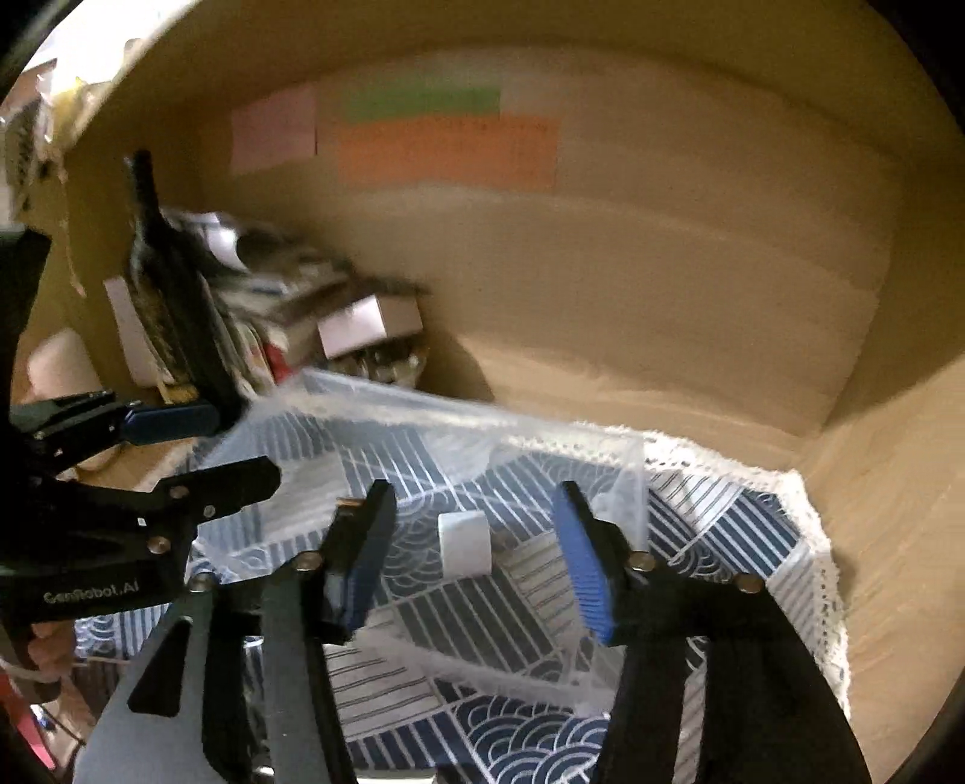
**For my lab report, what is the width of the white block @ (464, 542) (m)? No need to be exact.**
0.03

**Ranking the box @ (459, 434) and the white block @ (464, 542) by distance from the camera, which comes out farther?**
box

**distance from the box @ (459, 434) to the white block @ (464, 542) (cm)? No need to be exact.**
11

